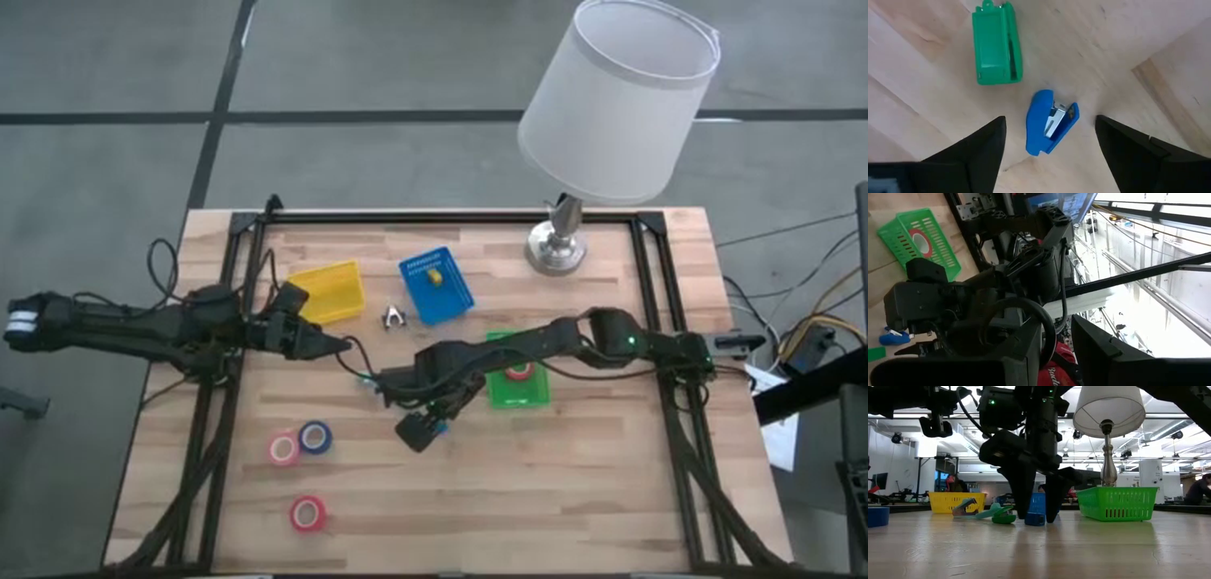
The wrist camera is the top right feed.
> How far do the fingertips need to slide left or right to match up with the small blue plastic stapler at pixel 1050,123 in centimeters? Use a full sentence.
The arm's lateral step to align the jaws with the small blue plastic stapler at pixel 1050,123 is 0.4 cm left.
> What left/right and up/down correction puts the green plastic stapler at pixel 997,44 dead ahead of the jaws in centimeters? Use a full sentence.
For a straight-on approach to the green plastic stapler at pixel 997,44, shift the end effector 2.8 cm left and 5.0 cm up.
